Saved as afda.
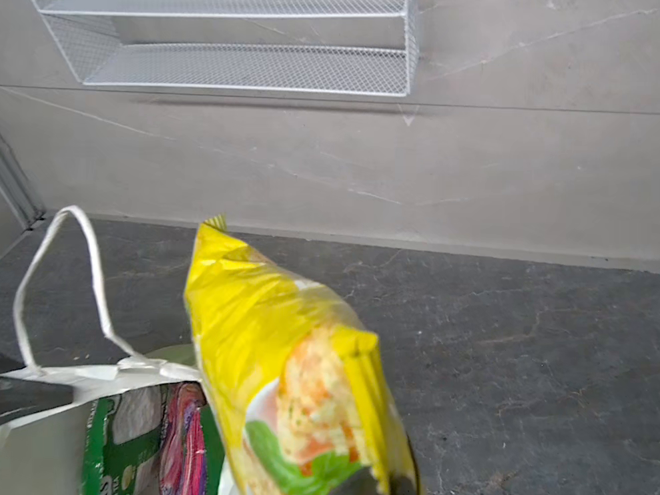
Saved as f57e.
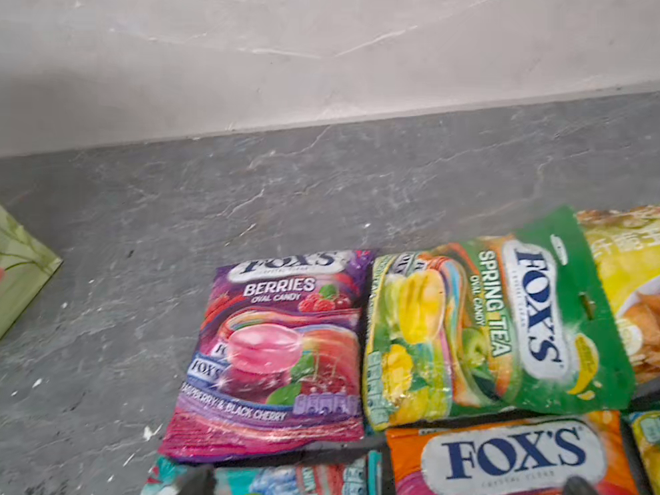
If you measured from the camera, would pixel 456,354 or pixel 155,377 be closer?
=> pixel 456,354
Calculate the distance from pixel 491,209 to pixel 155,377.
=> approximately 0.298 metres
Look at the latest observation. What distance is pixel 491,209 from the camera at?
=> approximately 0.385 metres
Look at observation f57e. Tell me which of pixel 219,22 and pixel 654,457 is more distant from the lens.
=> pixel 219,22
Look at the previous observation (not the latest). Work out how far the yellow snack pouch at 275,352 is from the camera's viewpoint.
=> approximately 0.100 metres
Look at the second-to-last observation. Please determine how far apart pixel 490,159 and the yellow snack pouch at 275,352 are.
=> approximately 0.612 metres
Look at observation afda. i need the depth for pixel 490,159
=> approximately 0.640 metres
